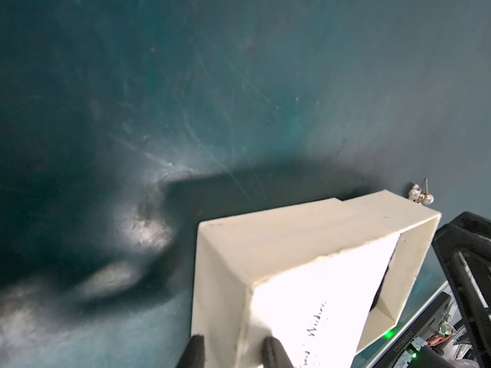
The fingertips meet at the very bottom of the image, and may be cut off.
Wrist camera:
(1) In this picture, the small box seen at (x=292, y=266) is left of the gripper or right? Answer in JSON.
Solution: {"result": "right"}
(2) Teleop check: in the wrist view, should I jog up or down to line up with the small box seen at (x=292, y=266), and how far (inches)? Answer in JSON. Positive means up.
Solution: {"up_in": 1.3}
